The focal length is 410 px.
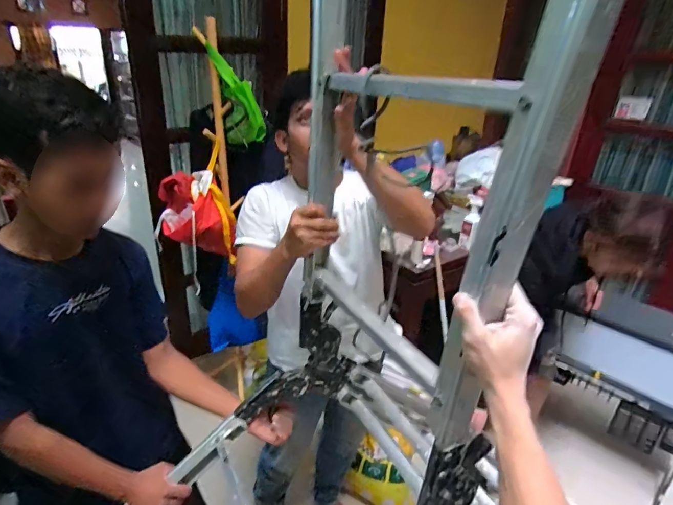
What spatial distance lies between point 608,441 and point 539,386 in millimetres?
519

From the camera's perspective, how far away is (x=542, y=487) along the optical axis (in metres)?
0.381

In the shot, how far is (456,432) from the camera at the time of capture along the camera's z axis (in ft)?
1.723

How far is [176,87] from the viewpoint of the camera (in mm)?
1739

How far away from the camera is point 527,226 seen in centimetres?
40.6

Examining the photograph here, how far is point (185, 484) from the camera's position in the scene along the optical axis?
2.649 ft

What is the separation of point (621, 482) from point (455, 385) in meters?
1.806

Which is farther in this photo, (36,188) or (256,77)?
(256,77)

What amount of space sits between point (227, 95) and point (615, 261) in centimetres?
127.0

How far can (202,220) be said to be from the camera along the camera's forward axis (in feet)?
4.642

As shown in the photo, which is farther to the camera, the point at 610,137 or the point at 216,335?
the point at 610,137

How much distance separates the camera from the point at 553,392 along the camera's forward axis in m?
1.991

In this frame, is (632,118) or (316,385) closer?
(316,385)

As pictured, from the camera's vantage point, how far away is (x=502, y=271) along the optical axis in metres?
0.421

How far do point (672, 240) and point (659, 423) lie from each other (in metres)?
1.162

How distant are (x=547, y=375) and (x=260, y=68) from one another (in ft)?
6.022

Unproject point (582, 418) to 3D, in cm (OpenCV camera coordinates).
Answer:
(107.3, 73.2, 189.3)

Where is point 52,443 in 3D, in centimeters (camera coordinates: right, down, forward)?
(-51.8, 34.7, 69.8)

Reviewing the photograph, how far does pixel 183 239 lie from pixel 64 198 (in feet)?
2.732

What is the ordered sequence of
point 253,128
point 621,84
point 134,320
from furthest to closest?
point 621,84 > point 253,128 > point 134,320

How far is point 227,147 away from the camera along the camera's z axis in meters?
1.483

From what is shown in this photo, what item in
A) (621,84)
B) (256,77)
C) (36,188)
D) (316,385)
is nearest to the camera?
(36,188)

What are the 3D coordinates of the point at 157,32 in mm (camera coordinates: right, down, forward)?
(-745, -910, 1628)
